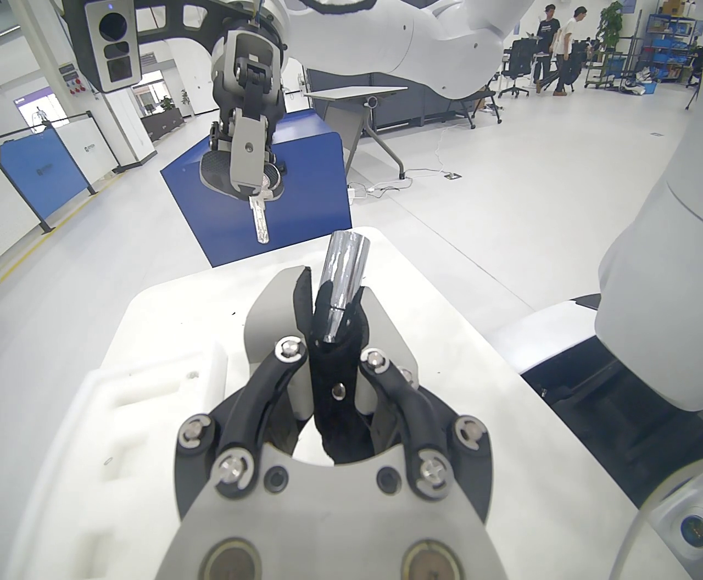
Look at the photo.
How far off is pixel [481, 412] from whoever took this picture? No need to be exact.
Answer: 1 ft.
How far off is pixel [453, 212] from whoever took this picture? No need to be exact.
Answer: 6 ft.
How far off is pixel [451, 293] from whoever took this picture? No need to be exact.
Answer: 4 ft.
